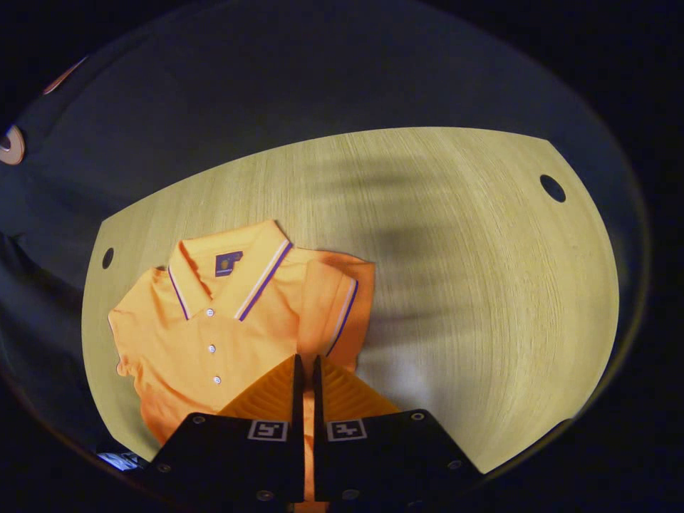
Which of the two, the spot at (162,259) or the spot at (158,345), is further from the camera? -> The spot at (162,259).
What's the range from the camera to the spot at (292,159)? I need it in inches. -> 12.0 inches.
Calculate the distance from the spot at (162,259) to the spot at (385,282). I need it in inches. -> 12.6 inches.
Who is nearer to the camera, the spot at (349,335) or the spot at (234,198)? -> The spot at (349,335).
